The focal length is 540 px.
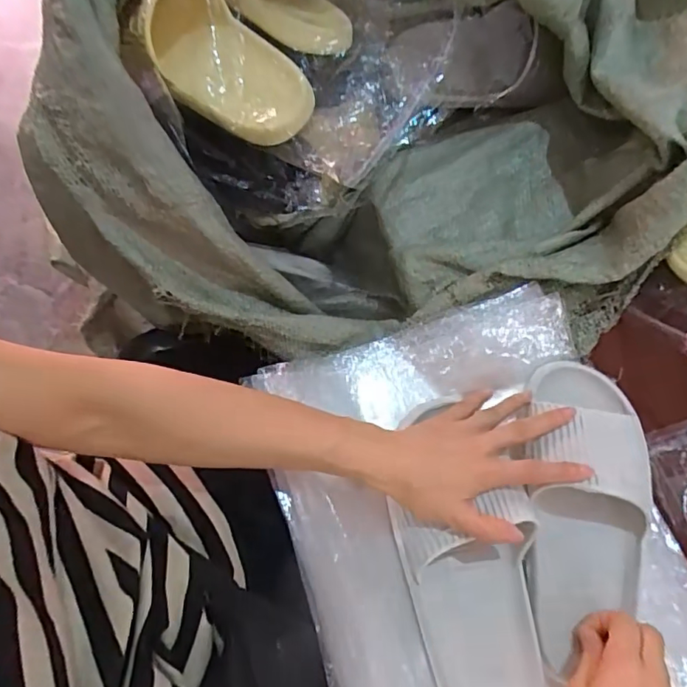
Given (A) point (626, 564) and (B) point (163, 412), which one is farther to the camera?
(A) point (626, 564)

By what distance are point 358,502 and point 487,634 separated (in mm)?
142

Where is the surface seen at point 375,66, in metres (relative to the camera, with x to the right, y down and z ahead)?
(0.034, -0.290, 0.553)

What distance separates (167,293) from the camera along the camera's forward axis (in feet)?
1.670

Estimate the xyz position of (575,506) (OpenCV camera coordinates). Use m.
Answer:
(0.204, 0.143, 0.476)

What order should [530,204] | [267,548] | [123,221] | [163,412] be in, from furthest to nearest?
[530,204] → [123,221] → [267,548] → [163,412]

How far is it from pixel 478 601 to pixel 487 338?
0.226 metres

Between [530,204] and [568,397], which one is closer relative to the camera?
[568,397]

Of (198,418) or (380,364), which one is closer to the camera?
(198,418)

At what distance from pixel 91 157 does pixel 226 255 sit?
146mm

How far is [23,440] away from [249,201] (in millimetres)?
336

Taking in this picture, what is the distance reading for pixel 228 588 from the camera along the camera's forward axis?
39.6 centimetres

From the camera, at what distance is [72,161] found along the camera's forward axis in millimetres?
488

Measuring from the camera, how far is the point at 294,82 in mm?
474

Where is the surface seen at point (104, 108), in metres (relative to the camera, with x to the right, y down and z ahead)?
(-0.202, -0.199, 0.450)

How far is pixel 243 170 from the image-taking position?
56.2 centimetres

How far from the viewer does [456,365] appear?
1.696 ft

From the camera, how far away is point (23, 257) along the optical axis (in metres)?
1.309

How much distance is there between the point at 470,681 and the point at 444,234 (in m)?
0.409

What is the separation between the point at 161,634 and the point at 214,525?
0.089 m

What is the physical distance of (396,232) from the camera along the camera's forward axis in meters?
0.585

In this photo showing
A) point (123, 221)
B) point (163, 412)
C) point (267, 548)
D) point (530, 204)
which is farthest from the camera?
point (530, 204)

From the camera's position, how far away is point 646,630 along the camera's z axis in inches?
16.29
